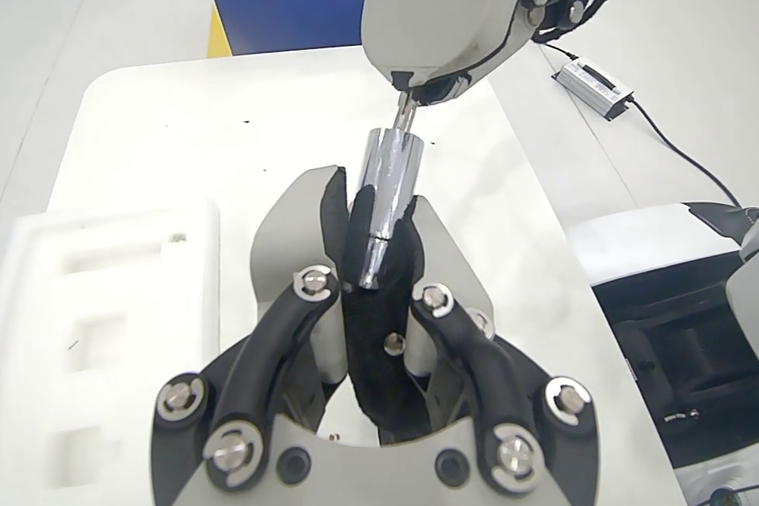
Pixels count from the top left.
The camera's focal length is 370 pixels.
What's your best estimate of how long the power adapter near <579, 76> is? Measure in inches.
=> Best guess, 11.4 inches.
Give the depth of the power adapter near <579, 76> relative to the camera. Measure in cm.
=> That's 143.7 centimeters.
